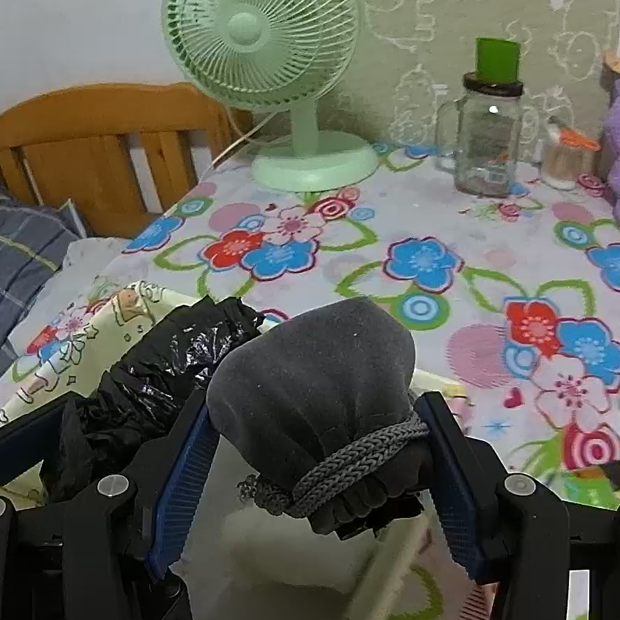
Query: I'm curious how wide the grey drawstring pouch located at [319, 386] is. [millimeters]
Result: 45 millimeters, roughly.
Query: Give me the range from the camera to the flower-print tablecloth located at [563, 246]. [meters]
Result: Around 0.400 meters.
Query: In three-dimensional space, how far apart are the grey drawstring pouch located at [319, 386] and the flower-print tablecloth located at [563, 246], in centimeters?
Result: Around 40.4 centimeters.
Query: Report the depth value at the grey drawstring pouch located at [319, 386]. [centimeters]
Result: It's 10.0 centimeters away.
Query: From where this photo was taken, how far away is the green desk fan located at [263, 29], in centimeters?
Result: Roughly 36.1 centimeters.
